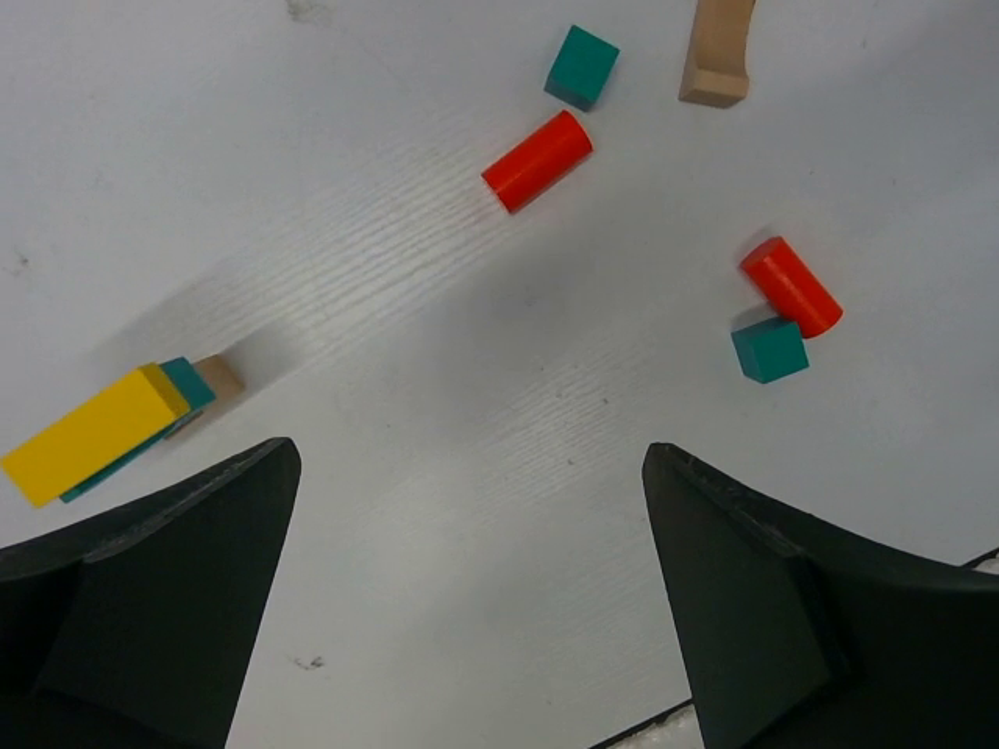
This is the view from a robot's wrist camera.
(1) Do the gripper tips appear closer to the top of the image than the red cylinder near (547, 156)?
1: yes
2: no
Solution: 2
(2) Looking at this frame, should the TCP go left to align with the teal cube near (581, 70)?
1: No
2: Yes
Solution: 1
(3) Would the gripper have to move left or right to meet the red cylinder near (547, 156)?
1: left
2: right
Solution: 2
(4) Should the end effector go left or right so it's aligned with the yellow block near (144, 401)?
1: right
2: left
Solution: 2
